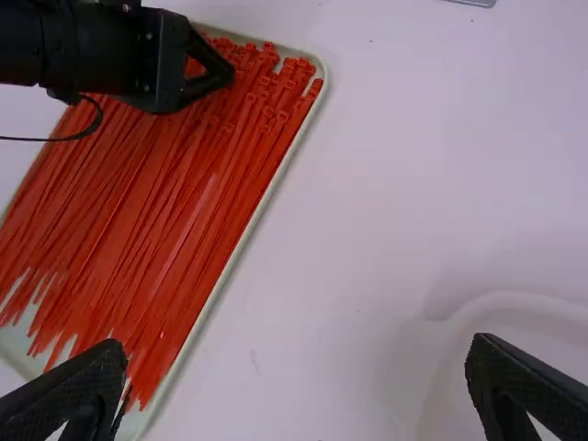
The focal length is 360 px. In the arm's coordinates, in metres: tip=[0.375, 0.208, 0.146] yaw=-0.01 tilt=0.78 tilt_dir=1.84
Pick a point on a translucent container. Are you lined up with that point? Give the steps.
Translucent container: pixel (515, 318)
Where the gripper would land if lowered vertically: (363, 340)
Error right in the picture ≈ 0.097 m
Error up in the picture ≈ 0.014 m
Picture right, in the arm's axes = (cos(yaw), sin(yaw)) = (cos(-0.01), sin(-0.01)) = (1.000, -0.010)
Picture up, in the arm's axes = (-sin(yaw), cos(yaw)) = (0.010, 1.000)
Move = error right × picture right + error up × picture up = 0.097 × (1.000, -0.010) + 0.014 × (0.010, 1.000) = (0.097, 0.013) m
Goal = tip + move = (0.375, 0.208) + (0.097, 0.013) = (0.472, 0.221) m
Distance to move = √(0.097² + 0.013²) = 0.098 m
Lined up (within 0.02 m)? 0.098 ≥ 0.02, so no
